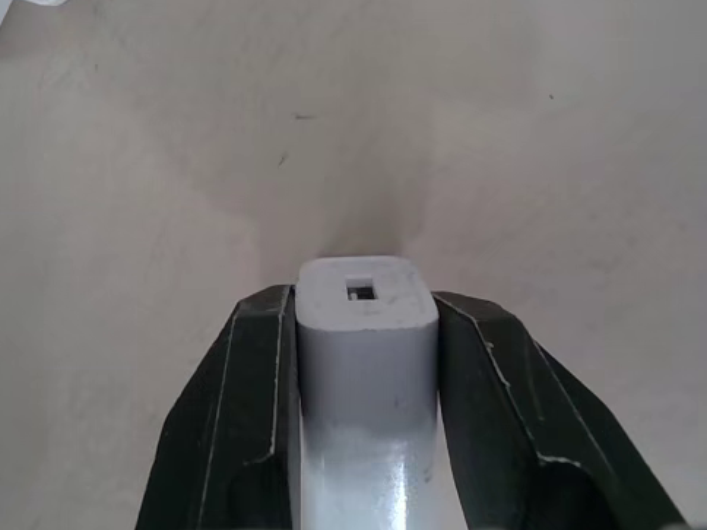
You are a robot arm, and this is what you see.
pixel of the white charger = (x=365, y=340)
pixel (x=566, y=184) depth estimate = 0.110 m.
